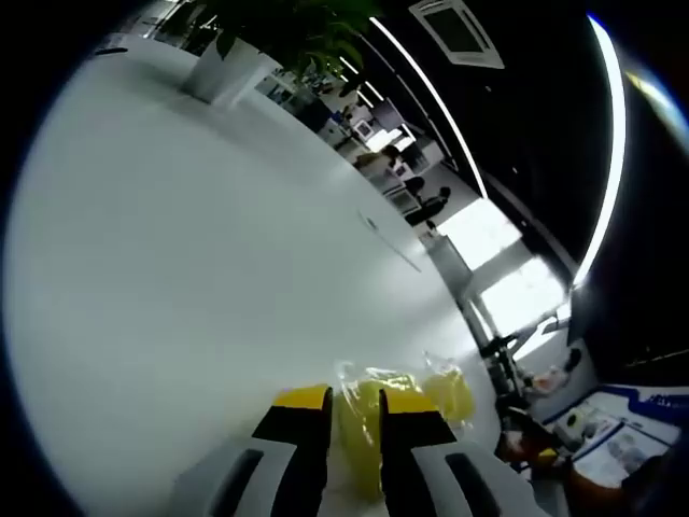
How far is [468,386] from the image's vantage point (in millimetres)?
452

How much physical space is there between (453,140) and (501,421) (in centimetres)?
561.2

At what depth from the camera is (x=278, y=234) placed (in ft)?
0.698

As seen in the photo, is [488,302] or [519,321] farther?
[488,302]

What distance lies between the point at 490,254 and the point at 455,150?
2692 mm

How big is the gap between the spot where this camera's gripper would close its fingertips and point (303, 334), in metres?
0.057

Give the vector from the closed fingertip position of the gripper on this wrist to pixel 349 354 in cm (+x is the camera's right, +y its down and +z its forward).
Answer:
(-0.3, 1.6, 7.0)

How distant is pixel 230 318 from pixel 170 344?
0.147 feet

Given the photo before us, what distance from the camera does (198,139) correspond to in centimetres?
17.7

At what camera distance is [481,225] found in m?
4.640

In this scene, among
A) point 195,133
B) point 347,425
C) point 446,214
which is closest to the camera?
point 347,425

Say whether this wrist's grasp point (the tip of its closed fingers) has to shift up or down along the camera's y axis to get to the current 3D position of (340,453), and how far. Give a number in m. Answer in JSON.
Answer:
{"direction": "down", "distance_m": 0.065}

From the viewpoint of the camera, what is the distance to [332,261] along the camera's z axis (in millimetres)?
272

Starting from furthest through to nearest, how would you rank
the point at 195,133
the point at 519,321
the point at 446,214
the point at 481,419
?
the point at 446,214 → the point at 519,321 → the point at 481,419 → the point at 195,133

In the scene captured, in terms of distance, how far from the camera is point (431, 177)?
225.35 inches

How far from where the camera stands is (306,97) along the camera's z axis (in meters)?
2.095

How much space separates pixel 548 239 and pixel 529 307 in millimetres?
1374

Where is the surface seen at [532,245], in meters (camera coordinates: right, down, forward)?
(3.773, -0.734, 3.770)

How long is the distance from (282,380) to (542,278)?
5.079 m

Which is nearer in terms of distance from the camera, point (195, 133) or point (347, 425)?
point (347, 425)

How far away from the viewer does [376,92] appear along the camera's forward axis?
14.887 ft

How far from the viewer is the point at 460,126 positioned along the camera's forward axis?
3.494 m

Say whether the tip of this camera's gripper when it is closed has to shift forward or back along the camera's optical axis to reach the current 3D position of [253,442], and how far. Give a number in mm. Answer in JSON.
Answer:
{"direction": "back", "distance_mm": 69}

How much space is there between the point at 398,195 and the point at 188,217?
3.004m

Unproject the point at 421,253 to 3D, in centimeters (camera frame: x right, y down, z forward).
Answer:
(28.9, -11.3, 97.7)

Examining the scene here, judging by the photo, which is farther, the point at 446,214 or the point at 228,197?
the point at 446,214

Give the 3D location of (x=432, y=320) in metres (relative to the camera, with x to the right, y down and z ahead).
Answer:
(0.170, 0.092, 0.486)
